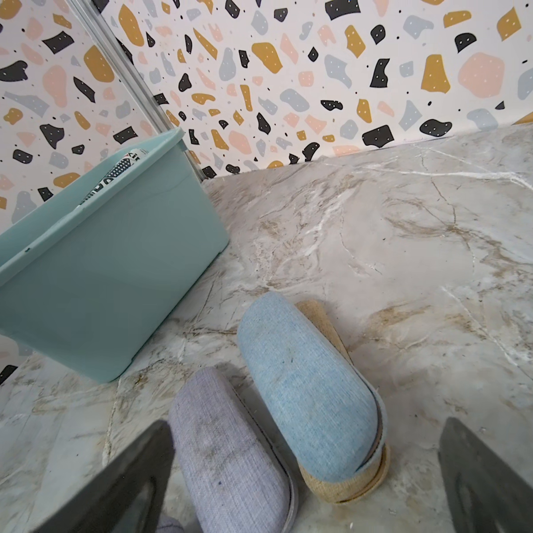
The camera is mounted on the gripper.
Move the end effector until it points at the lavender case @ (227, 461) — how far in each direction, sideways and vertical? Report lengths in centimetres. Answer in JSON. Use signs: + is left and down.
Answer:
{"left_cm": 5.7, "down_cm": 12.3}
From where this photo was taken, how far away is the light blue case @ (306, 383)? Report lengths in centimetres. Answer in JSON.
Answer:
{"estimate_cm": 19.5}
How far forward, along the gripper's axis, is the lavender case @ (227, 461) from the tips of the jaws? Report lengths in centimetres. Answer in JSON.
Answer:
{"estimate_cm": 6.9}
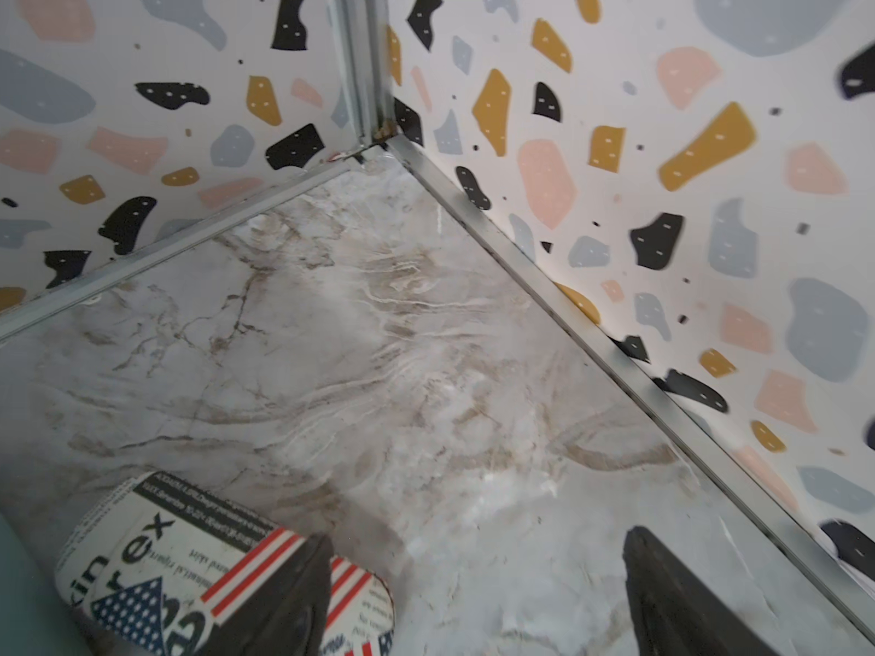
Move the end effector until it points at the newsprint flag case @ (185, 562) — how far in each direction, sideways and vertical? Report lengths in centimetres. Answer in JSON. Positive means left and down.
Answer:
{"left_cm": 13.6, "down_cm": 7.5}
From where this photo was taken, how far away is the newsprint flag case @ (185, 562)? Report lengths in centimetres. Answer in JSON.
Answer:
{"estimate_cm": 17.1}
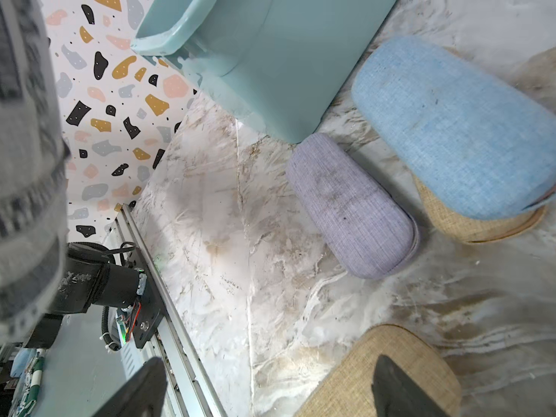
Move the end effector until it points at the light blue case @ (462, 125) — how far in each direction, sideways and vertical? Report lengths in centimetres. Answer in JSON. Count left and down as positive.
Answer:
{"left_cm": -10.7, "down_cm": -7.1}
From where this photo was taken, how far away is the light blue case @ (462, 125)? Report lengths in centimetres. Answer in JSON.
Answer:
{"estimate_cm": 14.2}
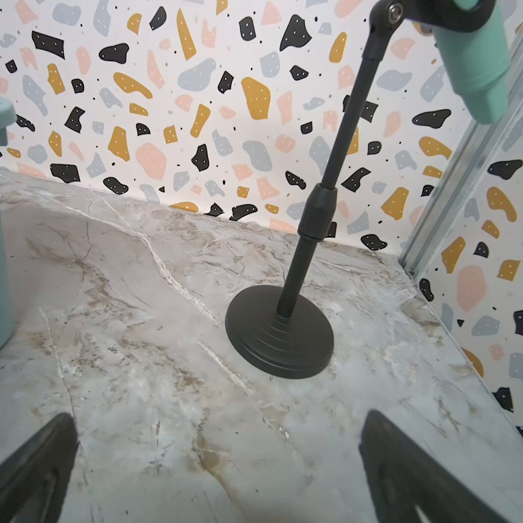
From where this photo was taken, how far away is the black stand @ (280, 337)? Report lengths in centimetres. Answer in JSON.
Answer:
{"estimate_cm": 28.2}
